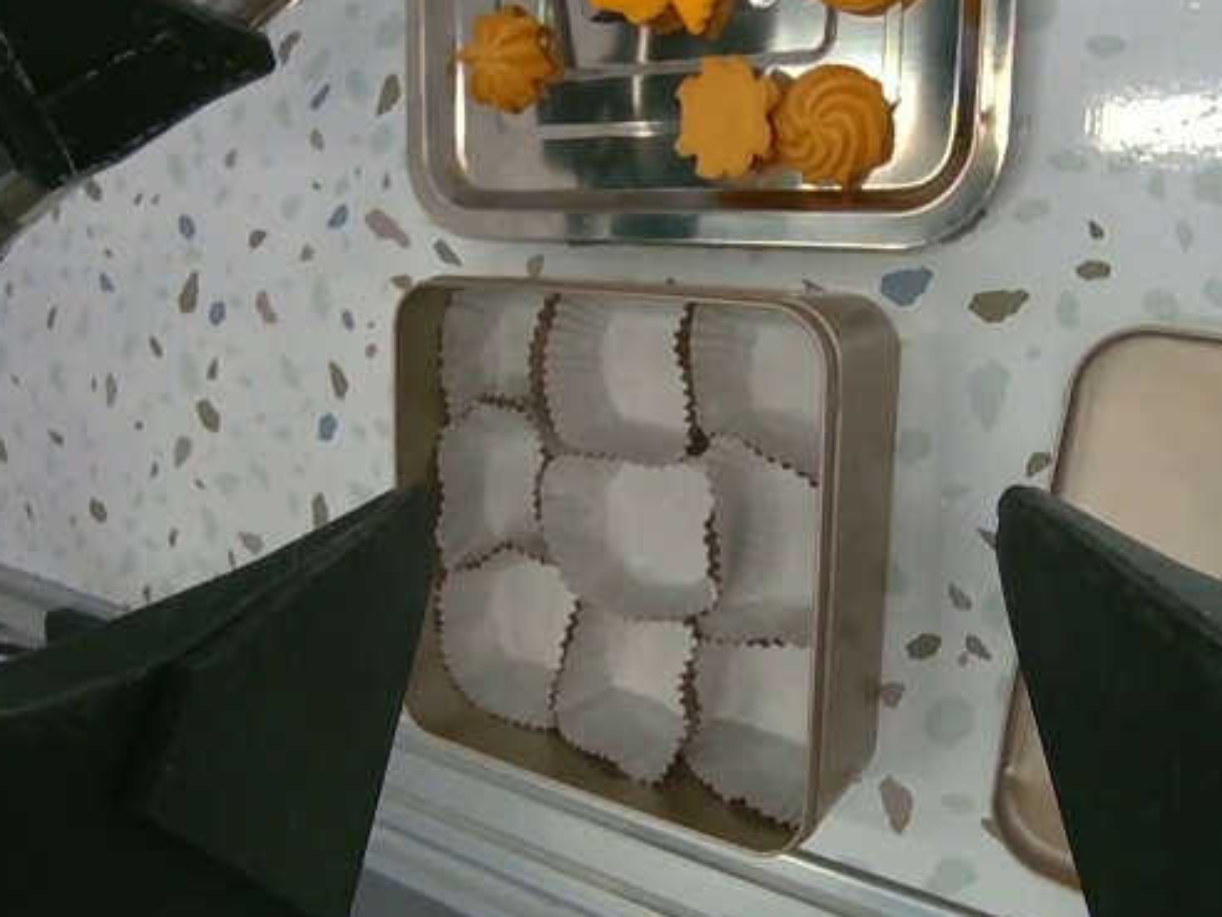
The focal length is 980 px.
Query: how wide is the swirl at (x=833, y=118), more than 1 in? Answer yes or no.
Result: Yes.
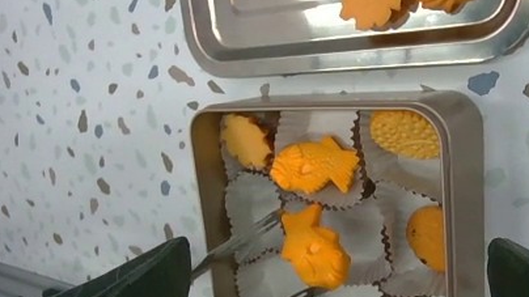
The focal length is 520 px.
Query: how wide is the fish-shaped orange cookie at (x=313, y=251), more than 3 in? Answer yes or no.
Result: No.
